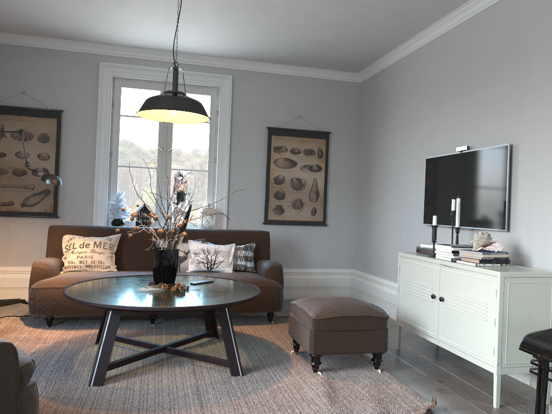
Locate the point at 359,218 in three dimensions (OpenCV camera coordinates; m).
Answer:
(1.01, 0.18, 5.76)

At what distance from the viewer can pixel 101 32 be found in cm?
474

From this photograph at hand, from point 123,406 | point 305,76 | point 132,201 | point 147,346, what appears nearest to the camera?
point 123,406

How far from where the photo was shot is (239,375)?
2.97 meters

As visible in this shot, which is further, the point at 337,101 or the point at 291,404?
the point at 337,101

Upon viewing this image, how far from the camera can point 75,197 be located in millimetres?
5094

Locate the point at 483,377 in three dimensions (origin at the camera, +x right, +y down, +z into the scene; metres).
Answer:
(1.37, 1.15, 3.15)

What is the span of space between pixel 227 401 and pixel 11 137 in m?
3.81

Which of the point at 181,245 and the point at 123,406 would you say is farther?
the point at 181,245

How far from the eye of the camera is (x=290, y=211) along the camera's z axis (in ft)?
18.5

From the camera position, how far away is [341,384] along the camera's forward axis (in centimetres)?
288

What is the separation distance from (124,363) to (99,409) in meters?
0.52

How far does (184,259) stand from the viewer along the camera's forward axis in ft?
14.8

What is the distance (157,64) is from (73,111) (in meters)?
1.03

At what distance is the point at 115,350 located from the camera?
3.37 metres

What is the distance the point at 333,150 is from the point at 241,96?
4.20 ft

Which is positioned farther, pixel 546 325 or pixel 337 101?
pixel 337 101

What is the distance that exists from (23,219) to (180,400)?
10.9ft

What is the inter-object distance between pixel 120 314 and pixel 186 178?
2750mm

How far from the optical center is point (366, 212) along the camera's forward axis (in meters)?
5.59

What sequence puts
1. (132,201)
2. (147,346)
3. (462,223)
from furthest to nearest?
(132,201), (462,223), (147,346)

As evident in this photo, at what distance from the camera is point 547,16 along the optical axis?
3069 millimetres

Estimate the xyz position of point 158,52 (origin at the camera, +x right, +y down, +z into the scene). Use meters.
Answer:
(-1.29, -1.66, 5.24)
